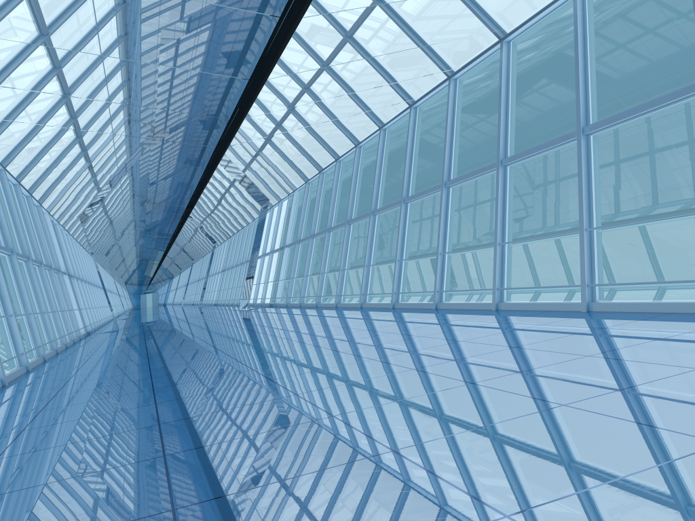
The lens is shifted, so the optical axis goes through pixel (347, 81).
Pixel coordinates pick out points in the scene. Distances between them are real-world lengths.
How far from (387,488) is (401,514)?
272mm

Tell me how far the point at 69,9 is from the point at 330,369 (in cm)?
464

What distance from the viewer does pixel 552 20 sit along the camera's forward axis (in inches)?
2063

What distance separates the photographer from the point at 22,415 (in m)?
5.34

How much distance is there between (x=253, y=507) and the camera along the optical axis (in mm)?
2294

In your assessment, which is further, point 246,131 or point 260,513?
point 246,131

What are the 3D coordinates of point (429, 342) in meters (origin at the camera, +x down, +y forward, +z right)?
(2.83, 6.21, 0.89)

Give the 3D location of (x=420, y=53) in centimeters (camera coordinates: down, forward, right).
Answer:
(-47, 951, 121)

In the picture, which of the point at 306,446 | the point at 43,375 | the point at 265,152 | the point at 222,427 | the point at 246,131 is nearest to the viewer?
the point at 306,446

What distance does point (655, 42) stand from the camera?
53510mm

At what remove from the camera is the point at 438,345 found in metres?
5.93

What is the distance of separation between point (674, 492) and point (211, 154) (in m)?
10.9

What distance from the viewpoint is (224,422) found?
3.85 meters

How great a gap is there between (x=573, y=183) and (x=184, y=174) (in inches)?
1532

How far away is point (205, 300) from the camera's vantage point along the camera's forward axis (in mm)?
40020

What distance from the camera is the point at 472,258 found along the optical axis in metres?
36.7

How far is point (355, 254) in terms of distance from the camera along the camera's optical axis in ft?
105

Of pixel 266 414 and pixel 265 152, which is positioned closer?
pixel 266 414

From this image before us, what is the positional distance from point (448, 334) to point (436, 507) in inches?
195

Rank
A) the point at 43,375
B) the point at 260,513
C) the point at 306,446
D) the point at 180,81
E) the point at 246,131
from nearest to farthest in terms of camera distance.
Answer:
1. the point at 260,513
2. the point at 306,446
3. the point at 180,81
4. the point at 43,375
5. the point at 246,131

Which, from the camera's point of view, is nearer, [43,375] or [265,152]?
[43,375]

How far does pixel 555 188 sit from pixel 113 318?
111 ft

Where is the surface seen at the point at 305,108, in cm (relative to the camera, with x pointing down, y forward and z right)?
(51, 1063, -78)
